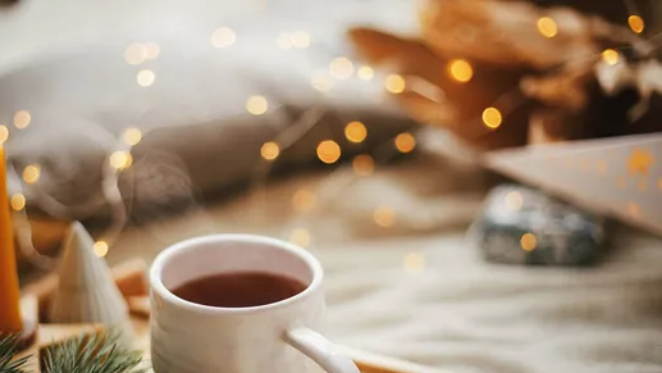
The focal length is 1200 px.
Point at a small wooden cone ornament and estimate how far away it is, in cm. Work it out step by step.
Location: (86, 287)
Edge pixels: (72, 226), (126, 339)
Size in pixels = sqrt((126 - 72)^2 + (339 - 226)^2) = 125 px
Real size ≈ 7.4 cm
Distance = focal length * real size / size in pixels = 1200 * 7.4 / 125 = 71.0 cm
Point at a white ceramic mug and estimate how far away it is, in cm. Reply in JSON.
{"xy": [245, 345], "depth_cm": 60.4}
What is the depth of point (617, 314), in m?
0.818
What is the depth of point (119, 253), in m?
0.904
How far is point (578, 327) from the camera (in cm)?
81.1
